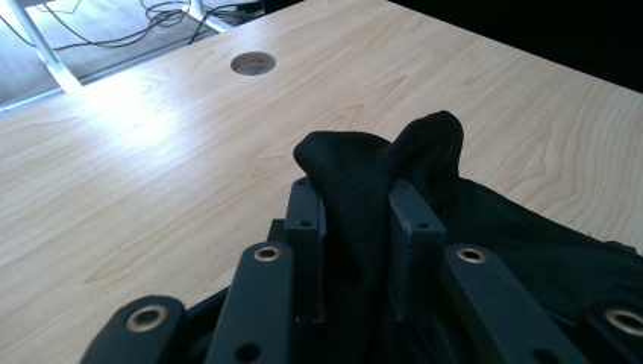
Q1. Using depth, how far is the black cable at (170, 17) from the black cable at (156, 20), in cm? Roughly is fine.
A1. approx 8 cm

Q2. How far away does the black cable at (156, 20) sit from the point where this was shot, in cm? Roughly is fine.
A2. The black cable at (156, 20) sits about 185 cm away.

